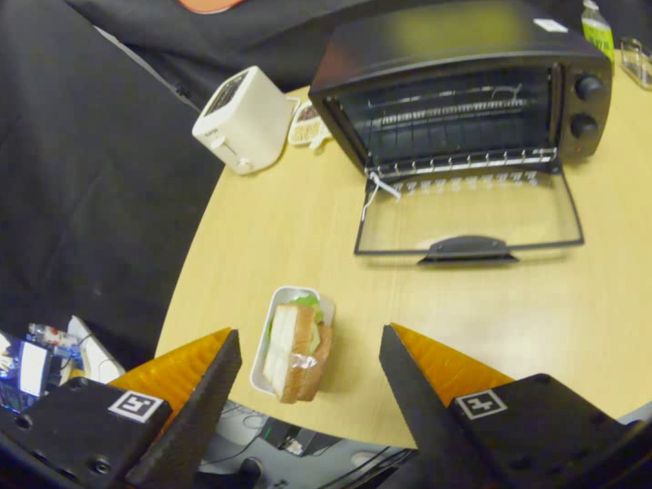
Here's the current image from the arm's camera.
Query: Check whether the distance from the camera to the white toaster near column 244, row 119 is below 0.9m.
Result: yes
Query: Guess how far the sandwich near column 296, row 347 is from the lens. Reply in plain English.
Result: 0.251m from the camera.
Query: i need the depth for the point at column 153, row 32
Reply in plain English.
Result: The camera is 0.509m from the point at column 153, row 32.
Query: Which is further off, the point at column 332, row 222 or the point at column 127, row 293? Reply in plain English.
Result: The point at column 127, row 293 is farther.
